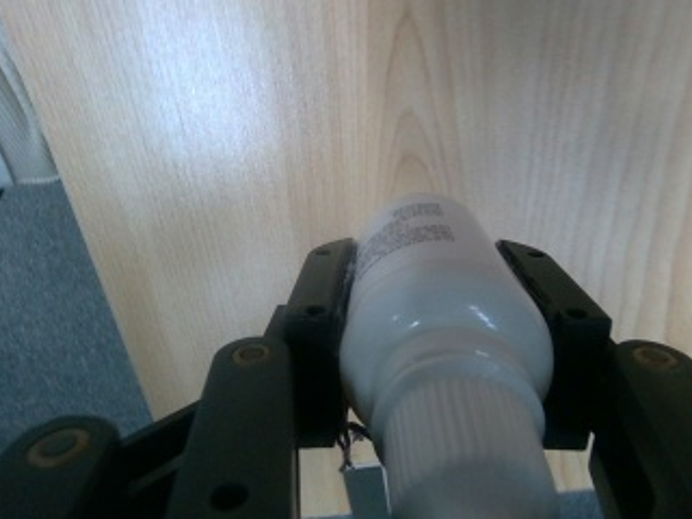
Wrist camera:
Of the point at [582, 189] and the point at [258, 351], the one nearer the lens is the point at [258, 351].
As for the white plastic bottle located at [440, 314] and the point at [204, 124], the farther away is the point at [204, 124].
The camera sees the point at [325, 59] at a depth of 15.7 centimetres.
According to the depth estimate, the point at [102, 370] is 96.6 centimetres from the camera.
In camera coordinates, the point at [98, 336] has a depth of 93.0 centimetres.
